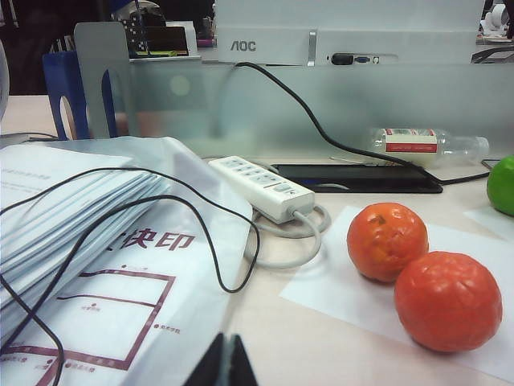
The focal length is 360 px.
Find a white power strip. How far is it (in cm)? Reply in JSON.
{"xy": [275, 196], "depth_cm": 45.1}
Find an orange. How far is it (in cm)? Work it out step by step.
Position in the image: (386, 237)
Edges: (355, 266), (414, 213)
Size in pixels = √((414 - 355)² + (266 - 213)²) = 79 px
Physical size ≈ 7.6 cm
Depth = focal length × physical size / size in pixels = 360 × 7.6 / 79 = 34.6 cm
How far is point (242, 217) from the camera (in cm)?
40.7
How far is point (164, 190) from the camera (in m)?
0.44
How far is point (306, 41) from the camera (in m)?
0.78
